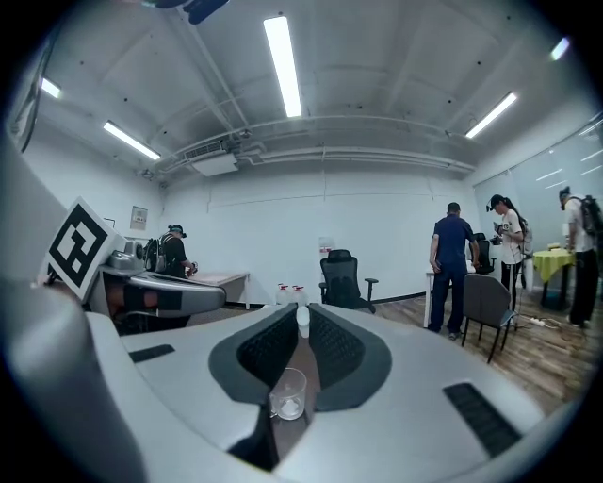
[request] How far is the point at 263,186 from where the picture was taken, in feet? Just the number.
[reply] 10.0
[request] How far is the point at 289,247 from where the picture was taken, in feet? Just the number.
[reply] 9.3
[request] How far is the point at 332,205 from where the picture was taken, in feet? Just the number.
[reply] 9.4
[request] How far is the point at 243,144 from where the picture was taken, in feet? Just the number.
[reply] 8.3
[request] How far is the point at 373,205 from where the picture was taken, in feet? Just the number.
[reply] 9.1
